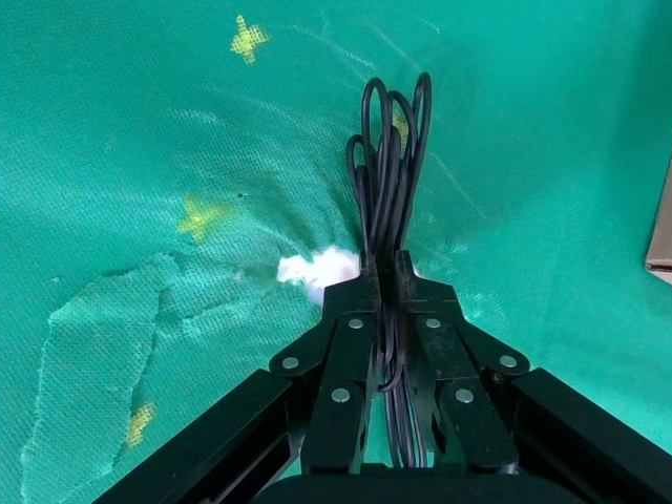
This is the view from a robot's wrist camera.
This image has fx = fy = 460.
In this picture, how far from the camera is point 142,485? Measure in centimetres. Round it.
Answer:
7cm
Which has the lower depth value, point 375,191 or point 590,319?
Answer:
point 375,191
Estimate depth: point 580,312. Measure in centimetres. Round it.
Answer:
21cm
